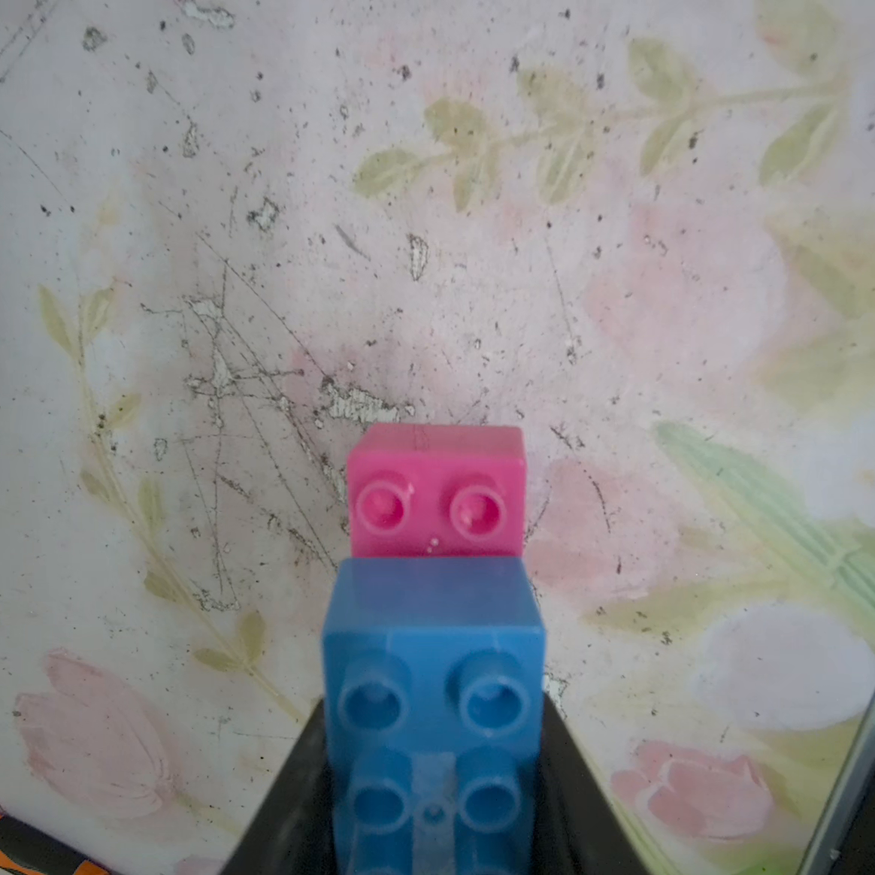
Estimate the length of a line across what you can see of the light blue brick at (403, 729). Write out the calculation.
Real size ~ 3.1 cm
Opposite edges: (327, 729), (540, 729)
Size in pixels = 540 - 327 = 213 px
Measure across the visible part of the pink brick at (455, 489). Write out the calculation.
Real size ~ 3.0 cm
Opposite edges: (348, 491), (525, 489)
Size in pixels = sqrt((525 - 348)**2 + (491 - 489)**2) = 177 px
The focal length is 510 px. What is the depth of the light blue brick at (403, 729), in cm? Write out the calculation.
Distance = focal length * real size / size in pixels = 510 * 3.1 / 213 = 7.4 cm
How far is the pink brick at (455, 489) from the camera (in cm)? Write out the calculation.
Distance = focal length * real size / size in pixels = 510 * 3.0 / 177 = 8.6 cm
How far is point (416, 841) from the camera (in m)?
0.08
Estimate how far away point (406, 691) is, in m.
0.07
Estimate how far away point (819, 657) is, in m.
0.20
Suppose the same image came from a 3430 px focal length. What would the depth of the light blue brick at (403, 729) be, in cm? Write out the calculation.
Distance = focal length * real size / size in pixels = 3430 * 3.1 / 213 = 49.9 cm
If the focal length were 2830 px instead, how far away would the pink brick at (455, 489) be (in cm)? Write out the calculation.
Distance = focal length * real size / size in pixels = 2830 * 3.0 / 177 = 48.0 cm
